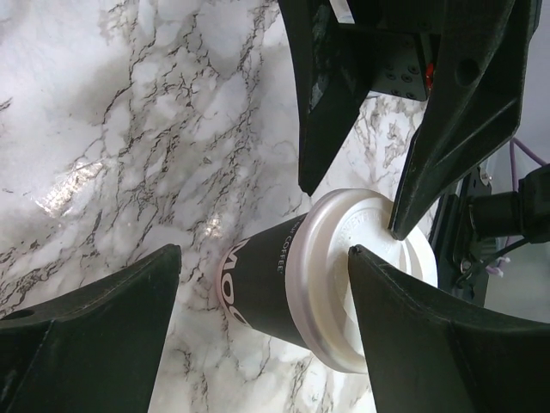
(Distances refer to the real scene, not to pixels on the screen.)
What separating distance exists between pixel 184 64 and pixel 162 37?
0.076 feet

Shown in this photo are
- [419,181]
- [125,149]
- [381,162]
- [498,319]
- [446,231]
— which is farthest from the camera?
[446,231]

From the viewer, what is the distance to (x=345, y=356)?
0.143m

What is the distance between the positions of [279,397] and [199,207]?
156 millimetres

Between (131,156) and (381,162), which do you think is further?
(381,162)

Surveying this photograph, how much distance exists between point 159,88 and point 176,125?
1.09 inches

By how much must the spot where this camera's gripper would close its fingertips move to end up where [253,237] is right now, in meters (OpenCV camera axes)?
(-0.009, -0.001, 0.070)

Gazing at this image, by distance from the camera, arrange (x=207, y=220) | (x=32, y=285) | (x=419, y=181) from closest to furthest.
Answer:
(x=419, y=181) < (x=32, y=285) < (x=207, y=220)

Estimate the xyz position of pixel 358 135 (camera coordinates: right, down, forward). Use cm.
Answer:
(9.0, -8.2, 37.0)

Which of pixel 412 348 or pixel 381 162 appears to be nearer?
pixel 412 348

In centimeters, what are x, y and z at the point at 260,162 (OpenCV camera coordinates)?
(-1.4, -4.0, 28.0)

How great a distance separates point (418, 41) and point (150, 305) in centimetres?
16.3

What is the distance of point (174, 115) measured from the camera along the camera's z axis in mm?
238

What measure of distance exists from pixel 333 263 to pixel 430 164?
2.42 inches

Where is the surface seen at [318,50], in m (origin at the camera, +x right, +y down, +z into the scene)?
(0.020, -0.079, 0.165)

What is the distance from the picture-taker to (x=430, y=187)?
161 mm

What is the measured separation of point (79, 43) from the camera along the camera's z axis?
206 millimetres

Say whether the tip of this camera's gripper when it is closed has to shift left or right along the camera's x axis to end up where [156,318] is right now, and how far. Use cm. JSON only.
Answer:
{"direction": "left", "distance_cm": 3.8}

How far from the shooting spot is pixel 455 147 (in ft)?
0.496

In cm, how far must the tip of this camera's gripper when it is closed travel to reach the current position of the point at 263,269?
3.1

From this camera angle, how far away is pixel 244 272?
198 millimetres

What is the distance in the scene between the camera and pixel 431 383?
71mm

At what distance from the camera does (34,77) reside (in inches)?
7.43

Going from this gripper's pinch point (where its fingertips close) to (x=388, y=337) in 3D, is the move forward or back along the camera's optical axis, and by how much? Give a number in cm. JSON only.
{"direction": "back", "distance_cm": 5.1}

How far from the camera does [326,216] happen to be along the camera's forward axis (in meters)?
0.153

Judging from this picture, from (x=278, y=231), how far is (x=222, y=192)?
8.1 centimetres

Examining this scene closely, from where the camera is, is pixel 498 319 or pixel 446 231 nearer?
pixel 498 319
